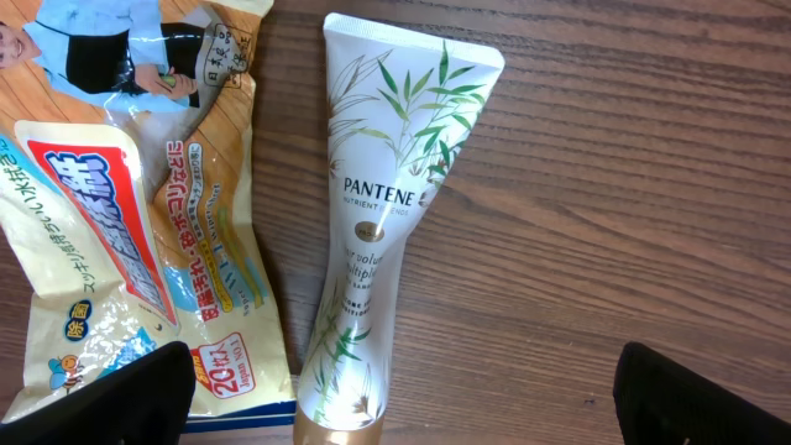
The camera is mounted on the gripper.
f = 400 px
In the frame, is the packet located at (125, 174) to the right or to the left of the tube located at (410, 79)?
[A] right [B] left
[B] left

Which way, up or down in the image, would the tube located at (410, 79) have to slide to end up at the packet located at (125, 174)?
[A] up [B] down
[B] down

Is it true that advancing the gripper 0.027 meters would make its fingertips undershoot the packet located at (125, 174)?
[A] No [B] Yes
[B] Yes

